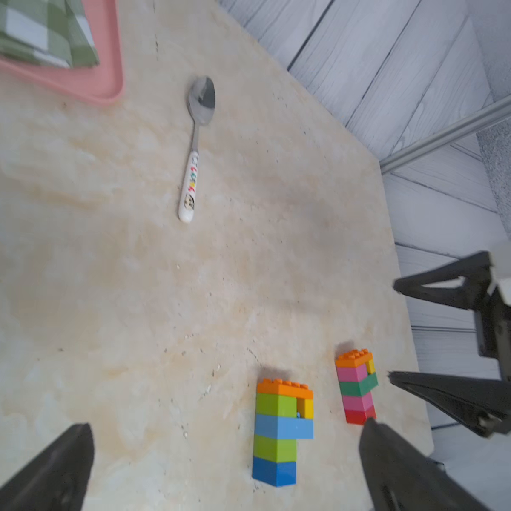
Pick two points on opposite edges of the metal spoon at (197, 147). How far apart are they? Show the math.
Actual span ≈ 17.1 cm
Opposite edges: (191, 220), (203, 76)
Apparent span = √((203 − 191)² + (220 − 76)²) = 144 px
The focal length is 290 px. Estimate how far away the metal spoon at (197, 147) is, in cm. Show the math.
Depth = focal length × actual span / apparent span = 290 × 17.1 / 144 = 34.4 cm
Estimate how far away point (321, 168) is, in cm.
54.9
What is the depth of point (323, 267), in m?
0.474
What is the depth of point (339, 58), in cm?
55.0
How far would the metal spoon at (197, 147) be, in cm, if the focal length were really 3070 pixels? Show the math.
Depth = focal length × actual span / apparent span = 3070 × 17.1 / 144 = 364.6 cm
